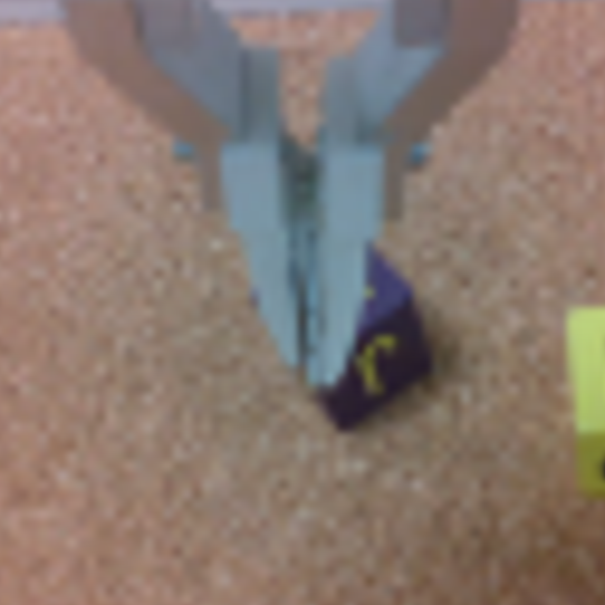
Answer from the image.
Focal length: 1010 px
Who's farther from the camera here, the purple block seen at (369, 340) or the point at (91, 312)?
That's the point at (91, 312).

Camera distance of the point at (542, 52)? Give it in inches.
The point at (542, 52) sits about 13.6 inches away.

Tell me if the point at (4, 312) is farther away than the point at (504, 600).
yes

